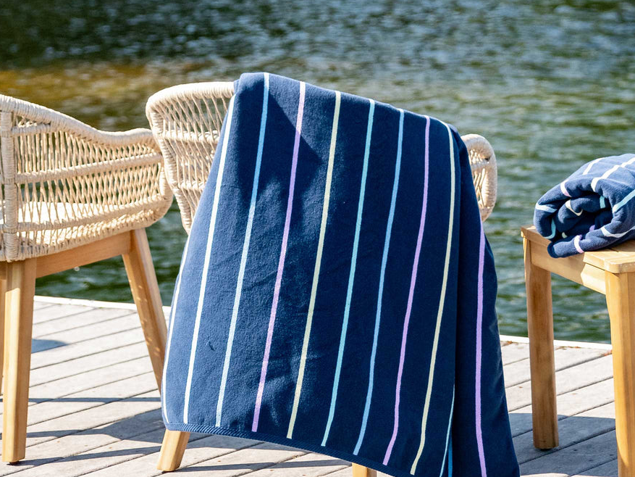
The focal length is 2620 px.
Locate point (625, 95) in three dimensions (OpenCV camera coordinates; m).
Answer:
(1.69, -0.78, 14.38)

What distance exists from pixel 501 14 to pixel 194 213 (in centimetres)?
1384

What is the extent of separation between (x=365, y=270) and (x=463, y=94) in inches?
385

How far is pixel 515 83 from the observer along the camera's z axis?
1511 centimetres

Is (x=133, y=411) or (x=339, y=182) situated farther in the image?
(x=133, y=411)

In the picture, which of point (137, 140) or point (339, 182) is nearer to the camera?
point (339, 182)

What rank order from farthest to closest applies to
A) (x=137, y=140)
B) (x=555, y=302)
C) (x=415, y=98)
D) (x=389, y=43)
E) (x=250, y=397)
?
(x=389, y=43)
(x=415, y=98)
(x=555, y=302)
(x=137, y=140)
(x=250, y=397)

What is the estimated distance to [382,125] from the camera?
4932mm

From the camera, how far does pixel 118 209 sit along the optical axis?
576 cm

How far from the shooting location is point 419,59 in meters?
16.6

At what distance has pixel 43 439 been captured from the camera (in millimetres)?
5776

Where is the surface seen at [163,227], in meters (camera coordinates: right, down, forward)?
(-0.65, -0.05, 11.16)

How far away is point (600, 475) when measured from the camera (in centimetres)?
522

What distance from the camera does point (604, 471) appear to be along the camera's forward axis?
5257 millimetres

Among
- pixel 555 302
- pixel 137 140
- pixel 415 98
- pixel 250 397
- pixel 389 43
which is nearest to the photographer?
pixel 250 397

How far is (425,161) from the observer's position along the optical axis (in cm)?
499

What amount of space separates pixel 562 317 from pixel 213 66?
7.82 metres

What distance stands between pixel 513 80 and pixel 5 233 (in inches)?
396

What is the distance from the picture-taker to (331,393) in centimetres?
487

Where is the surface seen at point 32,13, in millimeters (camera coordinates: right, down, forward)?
(-2229, -1757, 20513)

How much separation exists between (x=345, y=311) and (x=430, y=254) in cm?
22

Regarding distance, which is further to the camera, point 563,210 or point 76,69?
point 76,69

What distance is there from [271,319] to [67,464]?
0.83m
